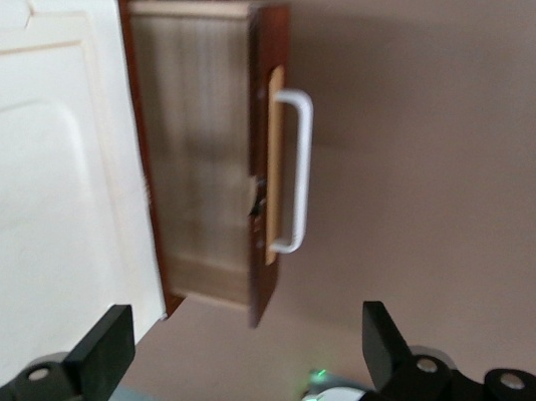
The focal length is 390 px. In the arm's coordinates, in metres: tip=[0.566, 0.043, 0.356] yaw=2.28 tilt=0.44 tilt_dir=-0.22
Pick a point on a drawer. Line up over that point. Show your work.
Drawer: pixel (202, 150)
Where the gripper would land: (367, 92)
Error right in the picture ≈ -0.127 m
Error up in the picture ≈ -0.024 m
Picture right, in the arm's axes = (cos(yaw), sin(yaw)) = (cos(2.28), sin(2.28)) = (-0.651, 0.759)
Picture up, in the arm's axes = (-sin(yaw), cos(yaw)) = (-0.759, -0.651)
Move = error right × picture right + error up × picture up = -0.127 × (-0.651, 0.759) + (-0.024) × (-0.759, -0.651) = (0.101, -0.081) m
Goal = tip + move = (0.566, 0.043) + (0.101, -0.081) = (0.667, -0.038) m
Length of the move = √(0.101² + (-0.081)²) = 0.129 m
Lined up before moving (within 0.02 m)? 0.129 ≥ 0.02, so no
